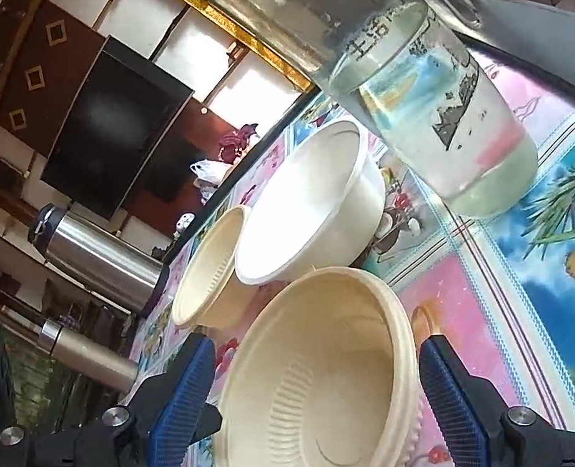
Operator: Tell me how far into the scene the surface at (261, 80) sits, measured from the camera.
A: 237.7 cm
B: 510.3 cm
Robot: A
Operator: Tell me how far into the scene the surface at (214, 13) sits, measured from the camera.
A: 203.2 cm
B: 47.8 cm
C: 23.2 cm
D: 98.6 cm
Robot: A
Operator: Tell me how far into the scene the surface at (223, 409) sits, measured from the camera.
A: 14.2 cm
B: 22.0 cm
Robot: B
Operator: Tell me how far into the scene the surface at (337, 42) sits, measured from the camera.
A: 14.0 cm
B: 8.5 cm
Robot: A
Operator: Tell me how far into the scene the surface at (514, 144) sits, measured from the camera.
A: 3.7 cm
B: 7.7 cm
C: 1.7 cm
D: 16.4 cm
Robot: D
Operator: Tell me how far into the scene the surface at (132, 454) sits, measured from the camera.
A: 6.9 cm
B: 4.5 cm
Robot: A
